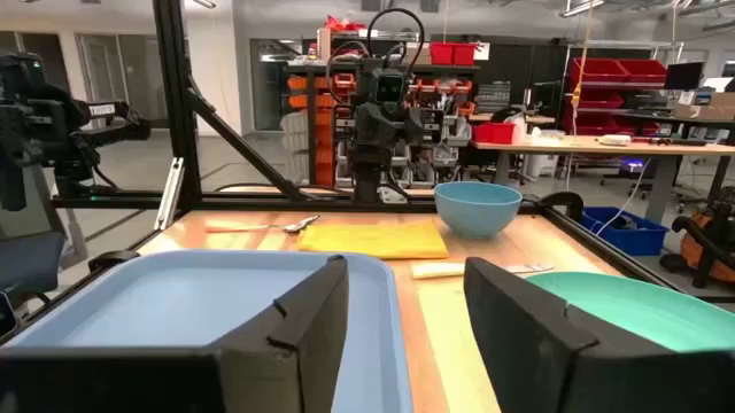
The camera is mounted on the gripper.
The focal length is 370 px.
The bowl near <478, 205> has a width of 5 in.
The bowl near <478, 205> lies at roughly 23 in from the camera.
